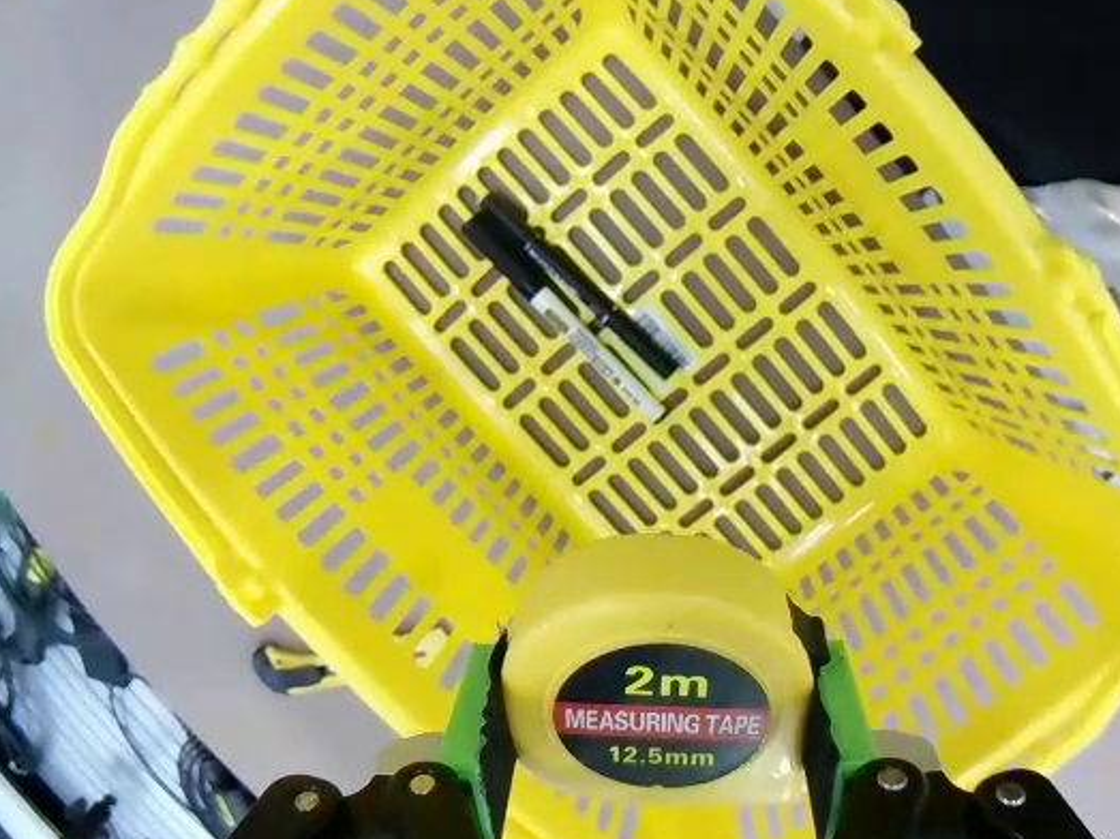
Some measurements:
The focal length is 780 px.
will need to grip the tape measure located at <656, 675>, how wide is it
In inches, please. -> About 2.0 in.
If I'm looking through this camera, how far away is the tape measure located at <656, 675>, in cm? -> About 12.0 cm.
